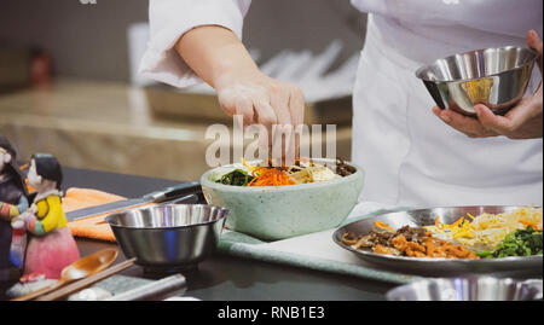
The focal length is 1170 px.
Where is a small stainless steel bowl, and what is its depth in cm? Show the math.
Position in the image: (468, 290)
Opposite edges: (387, 292), (540, 289)
Apparent size = √((540 − 387)² + (292 − 289)²) = 153 px
Actual size ≈ 14.2 cm
Distance from the camera = focal length × actual size / apparent size = 1170 × 14.2 / 153 = 108.6 cm
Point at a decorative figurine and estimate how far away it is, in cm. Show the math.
Position in the image: (47, 221)
Opposite edges: (42, 154), (51, 278)
Apparent size = √((51 − 42)² + (278 − 154)²) = 124 px
Actual size ≈ 12.6 cm
Distance from the camera = focal length × actual size / apparent size = 1170 × 12.6 / 124 = 118.9 cm
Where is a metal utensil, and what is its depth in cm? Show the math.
Position in the image: (138, 201)
Opposite edges: (67, 218), (200, 186)
Apparent size = √((200 − 67)² + (218 − 186)²) = 137 px
Actual size ≈ 18.3 cm
Distance from the camera = focal length × actual size / apparent size = 1170 × 18.3 / 137 = 156.3 cm
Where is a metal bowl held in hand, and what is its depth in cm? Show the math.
Position in the image: (480, 79)
Opposite edges: (426, 86), (532, 70)
Apparent size = √((532 − 426)² + (86 − 70)²) = 107 px
Actual size ≈ 12.2 cm
Distance from the camera = focal length × actual size / apparent size = 1170 × 12.2 / 107 = 133.4 cm
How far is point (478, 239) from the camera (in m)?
1.27
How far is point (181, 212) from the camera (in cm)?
130.4
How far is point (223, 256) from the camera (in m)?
1.34
